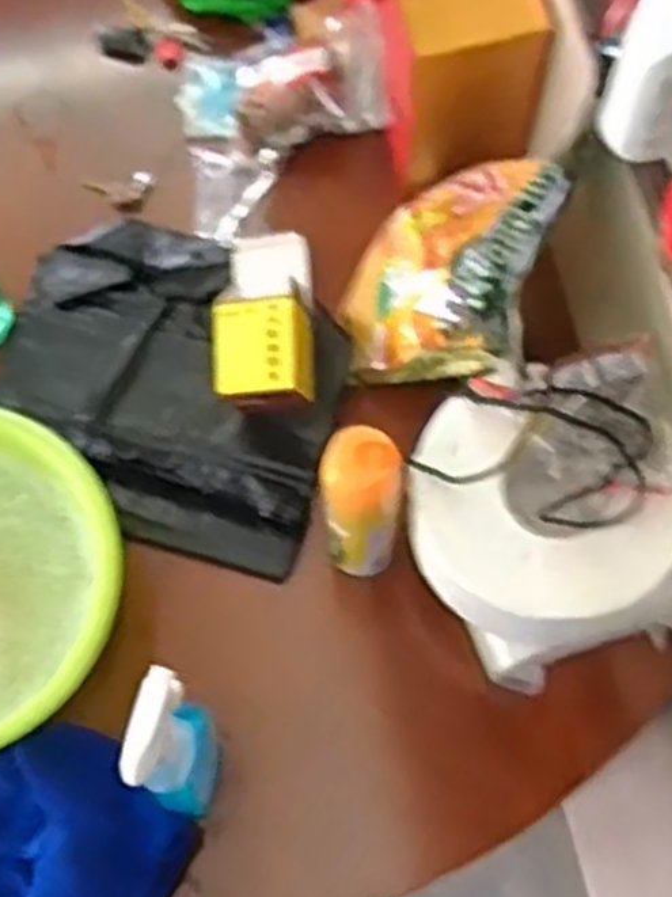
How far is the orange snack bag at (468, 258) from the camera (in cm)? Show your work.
Edge pixels: (562, 166), (359, 379)
Physical size ≈ 27.2 cm
Apparent size = sqrt((562 - 359)^2 + (379 - 166)^2) = 294 px
Focal length ≈ 1070 px
Distance from the camera = focal length * physical size / apparent size = 1070 * 27.2 / 294 = 99.0 cm
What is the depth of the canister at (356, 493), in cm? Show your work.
Edge pixels: (360, 424), (360, 579)
Physical size ≈ 13.3 cm
Apparent size = 579 - 424 = 155 px
Distance from the camera = focal length * physical size / apparent size = 1070 * 13.3 / 155 = 91.8 cm
